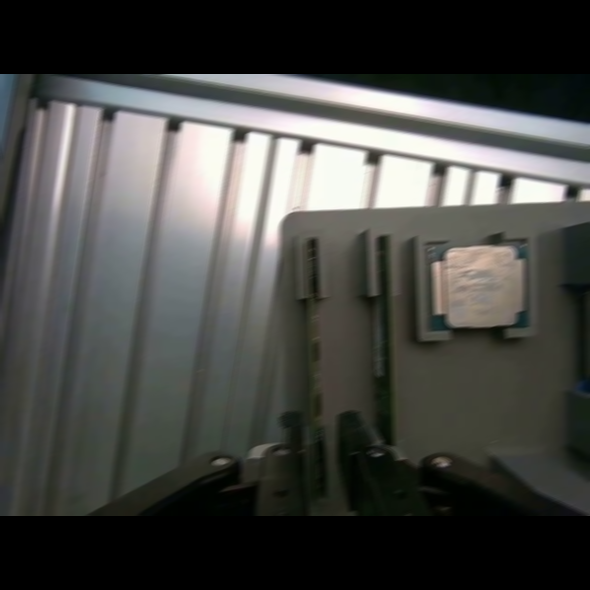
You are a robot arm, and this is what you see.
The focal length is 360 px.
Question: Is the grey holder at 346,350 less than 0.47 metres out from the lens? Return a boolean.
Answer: true

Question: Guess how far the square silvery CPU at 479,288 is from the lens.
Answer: Estimated at 0.192 metres.

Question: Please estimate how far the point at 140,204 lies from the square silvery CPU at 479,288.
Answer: Somewhere around 0.198 metres.

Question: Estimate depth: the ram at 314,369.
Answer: Estimated at 0.188 metres.

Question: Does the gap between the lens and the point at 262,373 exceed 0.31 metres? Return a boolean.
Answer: false

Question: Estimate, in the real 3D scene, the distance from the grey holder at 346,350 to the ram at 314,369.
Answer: It comes to 0.028 metres.

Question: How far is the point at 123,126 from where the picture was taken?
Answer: 0.213 metres from the camera.

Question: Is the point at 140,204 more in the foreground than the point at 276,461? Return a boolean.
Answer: false

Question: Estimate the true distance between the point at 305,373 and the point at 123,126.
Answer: roughly 0.181 metres

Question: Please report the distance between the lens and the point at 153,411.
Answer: Around 0.216 metres.

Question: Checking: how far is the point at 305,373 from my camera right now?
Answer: The camera is 0.210 metres from the point at 305,373.

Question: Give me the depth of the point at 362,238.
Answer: It's about 0.198 metres away.

